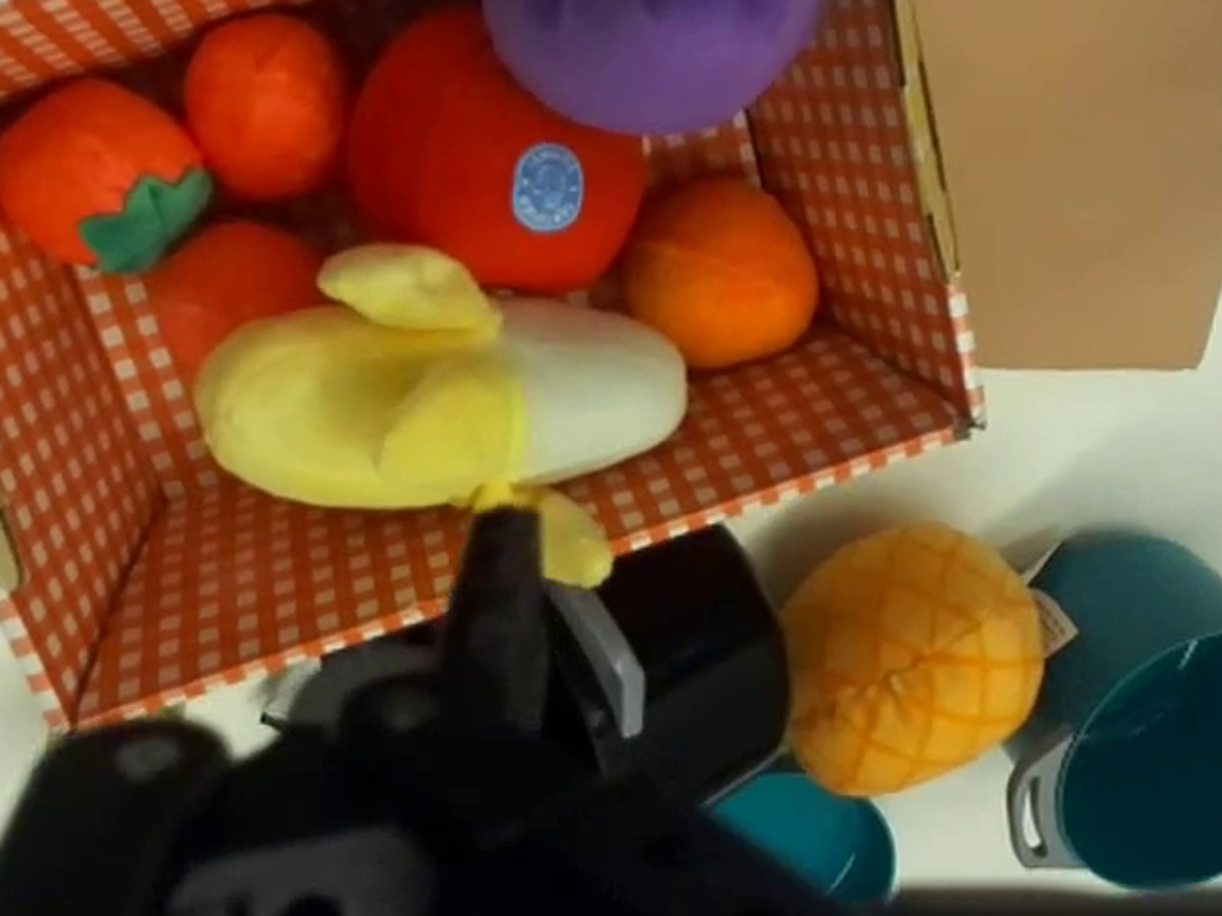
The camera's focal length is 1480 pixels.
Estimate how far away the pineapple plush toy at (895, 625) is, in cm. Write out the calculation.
Actual size ≈ 8.2 cm
Edges: (867, 539), (944, 772)
Apparent size = √((944 − 867)² + (772 − 539)²) = 245 px
Distance from the camera = focal length × actual size / apparent size = 1480 × 8.2 / 245 = 49.5 cm
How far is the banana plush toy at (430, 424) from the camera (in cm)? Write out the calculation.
Actual size ≈ 5.9 cm
Edges: (406, 507), (474, 281)
Apparent size = √((474 − 406)² + (507 − 281)²) = 236 px
Distance from the camera = focal length × actual size / apparent size = 1480 × 5.9 / 236 = 37.0 cm
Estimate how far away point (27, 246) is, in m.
0.41
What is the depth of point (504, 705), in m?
0.12
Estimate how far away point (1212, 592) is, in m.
0.54
